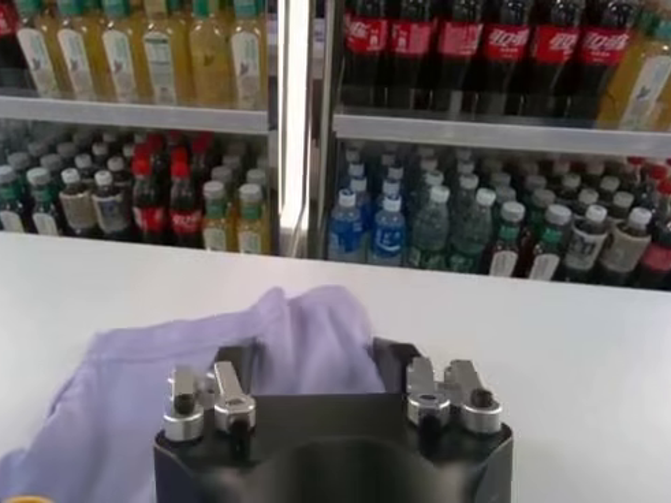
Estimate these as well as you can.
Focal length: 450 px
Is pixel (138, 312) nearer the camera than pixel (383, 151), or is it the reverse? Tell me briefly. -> Pixel (138, 312).
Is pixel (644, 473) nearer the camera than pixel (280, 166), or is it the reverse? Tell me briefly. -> Pixel (644, 473).
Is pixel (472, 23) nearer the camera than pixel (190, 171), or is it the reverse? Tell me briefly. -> Pixel (472, 23).
